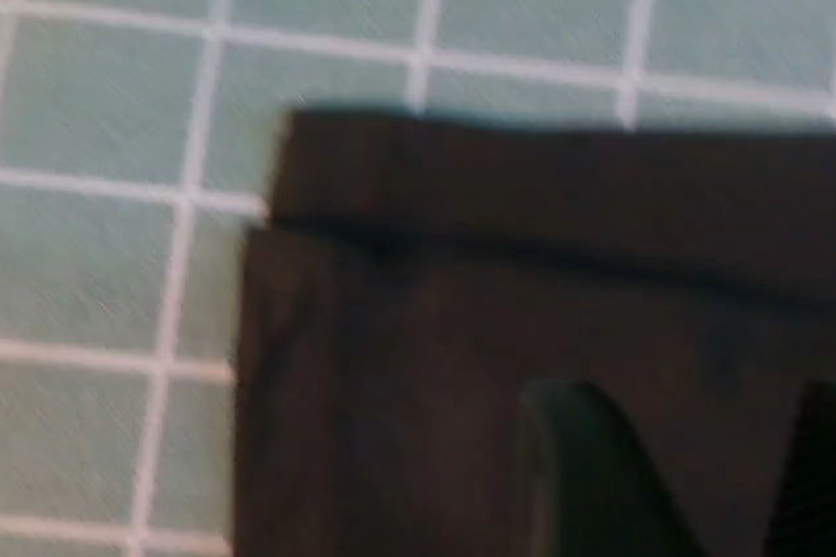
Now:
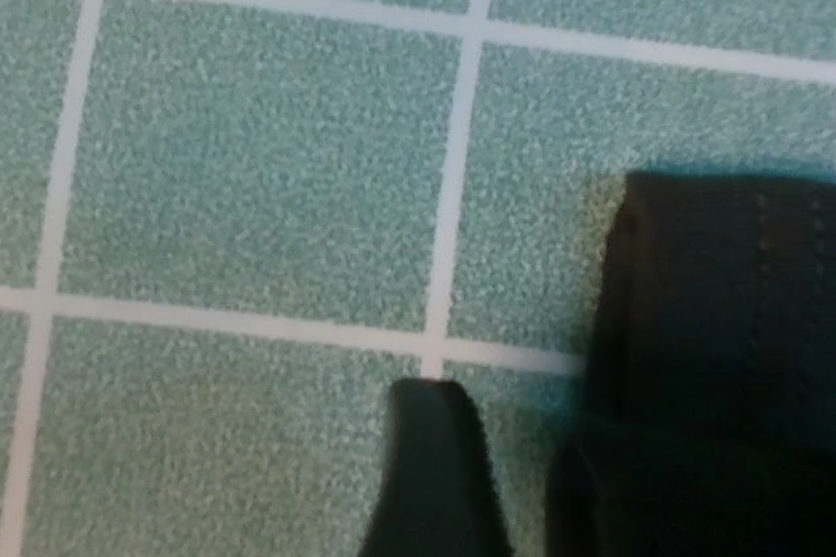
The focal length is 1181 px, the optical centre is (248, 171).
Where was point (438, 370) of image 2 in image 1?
[189, 207]
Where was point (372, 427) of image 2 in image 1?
[153, 237]
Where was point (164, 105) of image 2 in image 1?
[45, 70]
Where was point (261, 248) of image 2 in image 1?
[97, 147]
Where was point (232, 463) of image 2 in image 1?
[79, 262]
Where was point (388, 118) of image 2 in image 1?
[167, 78]
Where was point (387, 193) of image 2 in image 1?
[166, 118]
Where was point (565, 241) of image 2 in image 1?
[262, 145]
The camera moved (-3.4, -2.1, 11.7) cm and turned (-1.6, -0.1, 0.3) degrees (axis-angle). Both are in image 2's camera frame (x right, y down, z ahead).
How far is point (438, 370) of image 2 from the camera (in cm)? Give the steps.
Match in image 1: (189, 207)
Lens distortion: small
Without the rotation = (189, 207) rotated by (1.6, 0.1, -0.3) degrees = (191, 174)
Parallax in x = 191 - 438 = -247 px
Pixels from centre = 191 - 248 = -57 px
Depth = (focal length × move right - pixels from centre × move ahead) / parallax = (1181 × (-3.4) - (-57) × 11.7) / (-247) = (-4015.4 - (-666.9)) / (-247) = -3348.5 / (-247) = 13.6 cm
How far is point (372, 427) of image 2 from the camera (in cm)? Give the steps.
Match in image 1: (153, 237)
Lens distortion: small
Without the rotation = (153, 237) rotated by (1.6, 0.1, -0.3) degrees = (155, 204)
Parallax in y = 204 - 427 = -223 px
Pixels from centre = 204 - 171 = 33 px
Depth = (focal length × move down - pixels from centre × move ahead) / parallax = (1181 × (-2.1) - 33 × 11.7) / (-223) = (-2480.1 - 386.1) / (-223) = -2866.2 / (-223) = 12.9 cm
